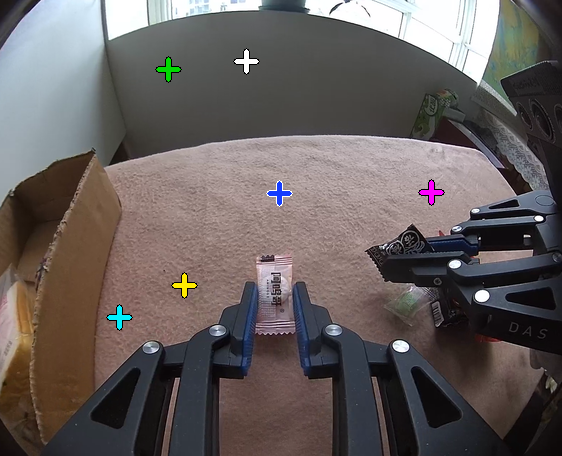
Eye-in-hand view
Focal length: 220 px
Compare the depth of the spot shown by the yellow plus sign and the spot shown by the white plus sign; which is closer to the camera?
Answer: Between the spot shown by the yellow plus sign and the spot shown by the white plus sign, the one more in the foreground is the spot shown by the yellow plus sign.
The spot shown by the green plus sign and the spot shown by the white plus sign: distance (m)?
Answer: A straight line from the spot shown by the green plus sign to the spot shown by the white plus sign would be 0.213 metres long.
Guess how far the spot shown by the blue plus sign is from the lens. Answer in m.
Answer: The z-distance from the camera to the spot shown by the blue plus sign is 0.184 metres.
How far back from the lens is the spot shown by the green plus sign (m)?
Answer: The camera sees the spot shown by the green plus sign at a depth of 0.417 metres.
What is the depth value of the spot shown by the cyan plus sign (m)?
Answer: The distance from the camera to the spot shown by the cyan plus sign is 0.108 metres.
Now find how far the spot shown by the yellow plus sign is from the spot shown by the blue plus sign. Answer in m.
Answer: The direct distance between the spot shown by the blue plus sign and the spot shown by the yellow plus sign works out to 0.105 metres.
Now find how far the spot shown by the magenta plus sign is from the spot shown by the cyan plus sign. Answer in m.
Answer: The actual distance between the spot shown by the cyan plus sign and the spot shown by the magenta plus sign is close to 0.314 metres.
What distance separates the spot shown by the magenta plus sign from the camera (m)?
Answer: The spot shown by the magenta plus sign lies at roughly 0.209 metres from the camera.
